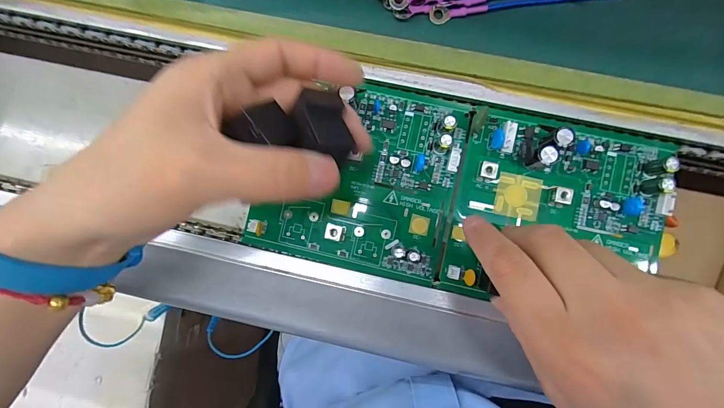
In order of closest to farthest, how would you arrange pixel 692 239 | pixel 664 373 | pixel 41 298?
pixel 664 373
pixel 41 298
pixel 692 239

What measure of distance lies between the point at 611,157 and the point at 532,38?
0.315 ft

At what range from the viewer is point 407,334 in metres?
0.214

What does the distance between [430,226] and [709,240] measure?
299 mm

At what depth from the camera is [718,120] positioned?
209 mm

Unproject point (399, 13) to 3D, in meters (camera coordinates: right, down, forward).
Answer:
(0.024, -0.121, 0.220)

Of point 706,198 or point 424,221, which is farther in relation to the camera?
point 706,198

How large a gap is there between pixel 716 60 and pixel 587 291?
0.202m

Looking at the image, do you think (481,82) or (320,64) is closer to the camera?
(320,64)

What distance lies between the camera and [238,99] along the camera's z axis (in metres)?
0.146

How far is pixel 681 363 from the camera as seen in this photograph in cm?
11.9

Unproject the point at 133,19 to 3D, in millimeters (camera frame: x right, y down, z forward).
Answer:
(-159, -128, 241)

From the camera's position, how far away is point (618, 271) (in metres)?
0.139

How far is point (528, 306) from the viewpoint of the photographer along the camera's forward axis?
0.141 meters

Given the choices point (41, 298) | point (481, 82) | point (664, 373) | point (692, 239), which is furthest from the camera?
point (692, 239)

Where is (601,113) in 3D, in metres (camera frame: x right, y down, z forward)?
(0.151, -0.057, 0.217)

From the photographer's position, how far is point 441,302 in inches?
8.55

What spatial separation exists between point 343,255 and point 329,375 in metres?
0.160

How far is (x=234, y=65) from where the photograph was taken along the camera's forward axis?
0.143 meters

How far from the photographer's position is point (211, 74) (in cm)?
13.4

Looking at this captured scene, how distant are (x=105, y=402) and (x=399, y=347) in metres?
0.489

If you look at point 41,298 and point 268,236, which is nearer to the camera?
point 41,298

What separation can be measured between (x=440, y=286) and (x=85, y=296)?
0.636 ft
